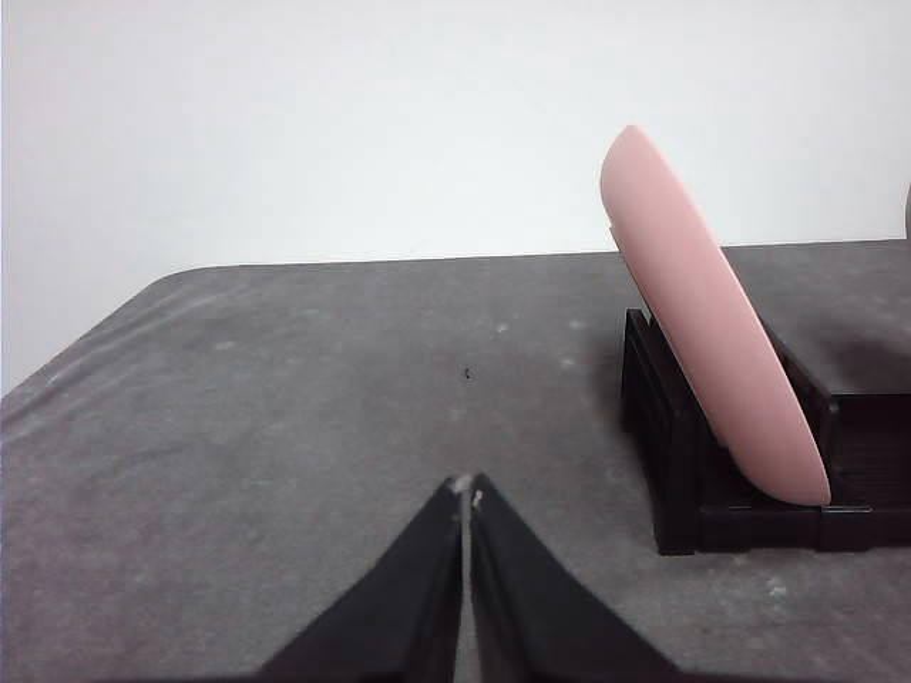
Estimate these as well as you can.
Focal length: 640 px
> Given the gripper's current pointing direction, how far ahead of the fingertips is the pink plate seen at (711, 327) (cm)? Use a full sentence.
The gripper's remaining advance to be level with the pink plate seen at (711, 327) is 11.2 centimetres.
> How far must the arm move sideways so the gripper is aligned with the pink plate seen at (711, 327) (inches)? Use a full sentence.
The lateral shift required before the jaws line up with the pink plate seen at (711, 327) is 3.4 inches right.
